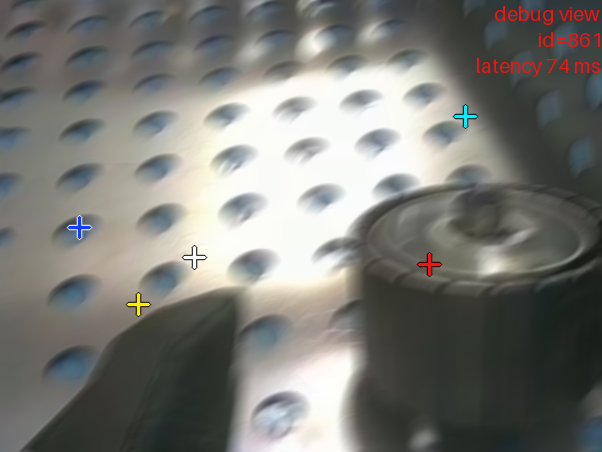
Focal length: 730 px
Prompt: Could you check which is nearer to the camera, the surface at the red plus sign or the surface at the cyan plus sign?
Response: surface at the red plus sign

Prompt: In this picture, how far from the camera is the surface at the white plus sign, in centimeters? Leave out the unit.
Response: 13.2

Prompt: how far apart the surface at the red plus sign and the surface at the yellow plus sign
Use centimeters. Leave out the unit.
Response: 5.5

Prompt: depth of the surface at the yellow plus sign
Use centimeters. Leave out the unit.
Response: 12.5

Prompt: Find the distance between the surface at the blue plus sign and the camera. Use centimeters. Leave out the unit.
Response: 14.1

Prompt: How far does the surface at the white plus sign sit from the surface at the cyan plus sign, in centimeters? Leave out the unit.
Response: 6.9

